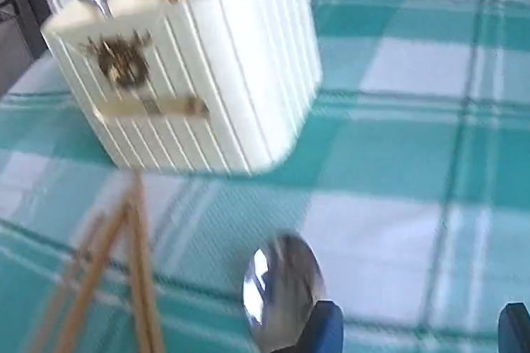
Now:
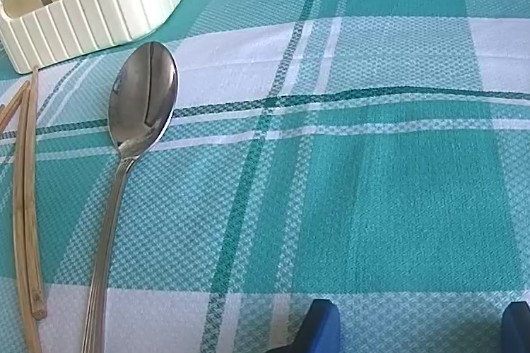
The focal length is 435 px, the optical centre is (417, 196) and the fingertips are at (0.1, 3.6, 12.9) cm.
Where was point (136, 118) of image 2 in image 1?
[283, 342]
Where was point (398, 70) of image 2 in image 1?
out of view
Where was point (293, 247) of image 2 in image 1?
out of view
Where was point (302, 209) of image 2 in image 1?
out of view
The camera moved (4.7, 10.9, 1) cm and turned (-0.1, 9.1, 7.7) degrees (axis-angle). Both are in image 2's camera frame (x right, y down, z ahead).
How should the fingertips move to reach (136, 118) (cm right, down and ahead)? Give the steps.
In image 1: (283, 342)
Lens distortion: too large to triangulate
Estimated depth ≈ 16.9 cm
Right of the camera ≈ -13.0 cm
Down from the camera ≈ -3.6 cm
Offset = (right, down, depth) − fingertips = (-13.0, -3.6, 16.9) − (0.1, 3.6, 12.9) = (-13.1, -7.2, 4.0) cm
Between the fingers? no
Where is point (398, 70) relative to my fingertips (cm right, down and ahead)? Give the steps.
In image 1: out of view, so can't triangulate
Estimated depth ≈ 20.7 cm
Right of the camera ≈ -0.9 cm
Down from the camera ≈ -6.2 cm
Offset = (right, down, depth) − fingertips = (-0.9, -6.2, 20.7) − (0.1, 3.6, 12.9) = (-1.0, -9.8, 7.8) cm
Between the fingers? no
